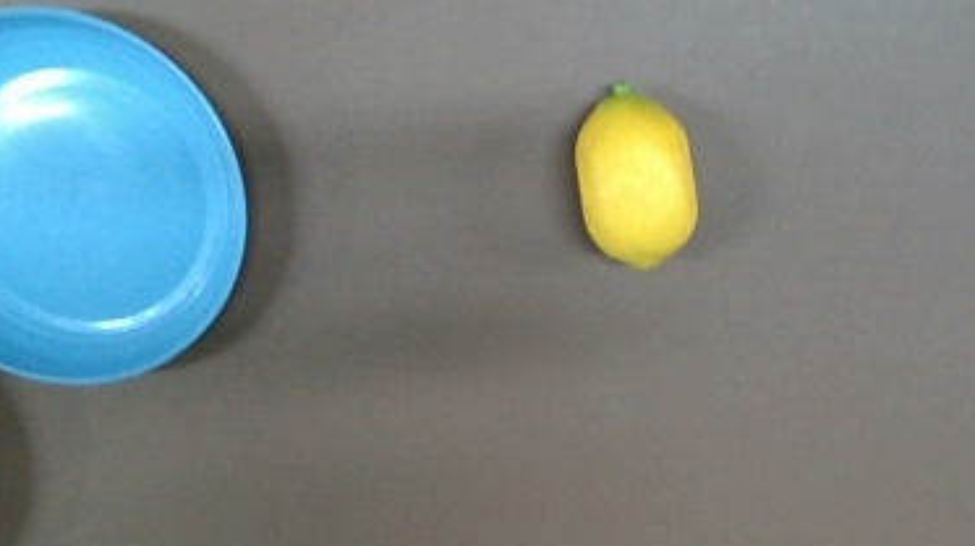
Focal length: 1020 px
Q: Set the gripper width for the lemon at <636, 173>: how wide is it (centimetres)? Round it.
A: 6 cm
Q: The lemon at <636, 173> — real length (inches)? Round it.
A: 4 in
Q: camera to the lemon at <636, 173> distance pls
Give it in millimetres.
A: 486 mm
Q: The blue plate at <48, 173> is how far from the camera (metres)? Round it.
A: 0.54 m
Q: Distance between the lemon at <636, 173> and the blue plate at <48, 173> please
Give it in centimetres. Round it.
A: 32 cm
